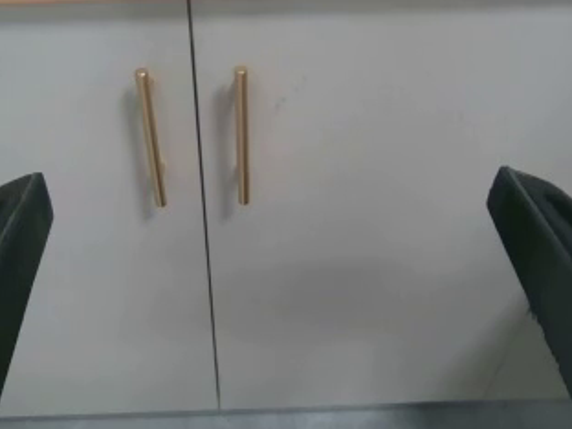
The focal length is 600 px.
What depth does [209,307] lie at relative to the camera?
733 millimetres

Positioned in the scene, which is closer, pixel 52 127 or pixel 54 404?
pixel 52 127

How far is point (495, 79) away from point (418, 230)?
190 millimetres

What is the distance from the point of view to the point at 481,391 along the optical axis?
0.949 metres

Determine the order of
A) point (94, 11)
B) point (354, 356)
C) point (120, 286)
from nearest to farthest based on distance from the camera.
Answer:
point (94, 11) < point (120, 286) < point (354, 356)

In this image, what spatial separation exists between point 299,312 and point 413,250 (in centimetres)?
16.4

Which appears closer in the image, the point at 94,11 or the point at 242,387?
the point at 94,11

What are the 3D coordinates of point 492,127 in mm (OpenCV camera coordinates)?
(190, -81, 579)

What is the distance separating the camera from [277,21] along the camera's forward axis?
1.550ft

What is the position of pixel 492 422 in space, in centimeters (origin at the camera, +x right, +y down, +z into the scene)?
(35.1, 35.9, 106.4)

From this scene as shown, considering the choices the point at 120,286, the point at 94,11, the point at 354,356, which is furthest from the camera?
the point at 354,356

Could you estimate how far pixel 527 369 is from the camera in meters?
0.912

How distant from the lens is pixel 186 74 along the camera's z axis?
0.498 m

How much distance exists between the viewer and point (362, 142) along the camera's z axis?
0.573 metres

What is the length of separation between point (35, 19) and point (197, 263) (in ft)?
1.046

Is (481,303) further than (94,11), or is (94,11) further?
(481,303)

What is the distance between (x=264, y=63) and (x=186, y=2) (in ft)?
0.271

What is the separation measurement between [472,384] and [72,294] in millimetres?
604

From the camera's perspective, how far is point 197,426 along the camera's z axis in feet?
3.395

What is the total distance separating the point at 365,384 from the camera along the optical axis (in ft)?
2.959

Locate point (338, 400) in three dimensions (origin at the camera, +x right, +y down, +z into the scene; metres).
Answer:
(0.077, 0.287, 0.932)

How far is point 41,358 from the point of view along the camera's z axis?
0.776 meters

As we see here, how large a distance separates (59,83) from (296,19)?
0.203 metres
